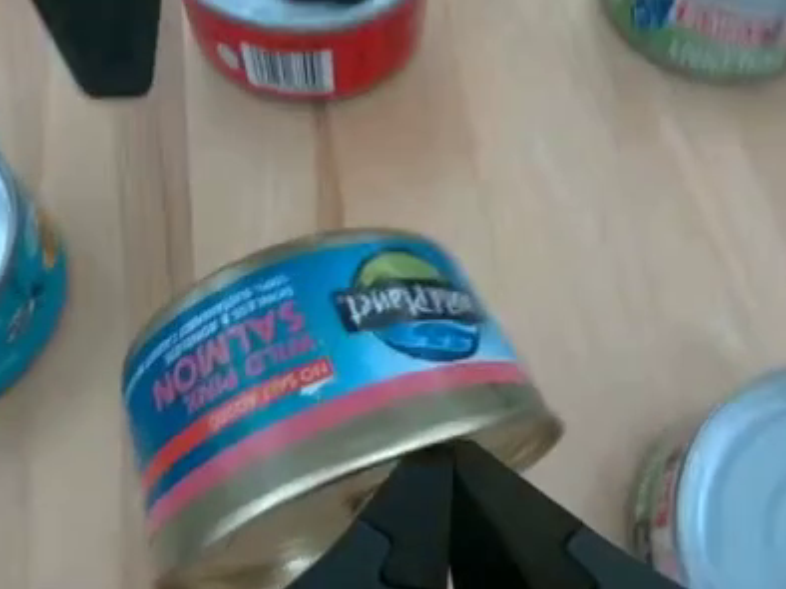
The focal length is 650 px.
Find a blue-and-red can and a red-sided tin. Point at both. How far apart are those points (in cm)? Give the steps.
Blue-and-red can: at (330, 360), depth: about 10.1 cm
Red-sided tin: at (294, 48), depth: about 19.5 cm
Offset in the image plane: about 9.5 cm
Depth offset = 19.5 - 10.1 = 9.4 cm
Distance = sqrt(offset in the image plane^2 + depth offset^2) = sqrt(9.5^2 + 9.4^2) = 13.4 cm
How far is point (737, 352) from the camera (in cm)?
19.5
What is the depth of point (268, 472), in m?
0.095
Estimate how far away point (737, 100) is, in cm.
22.8
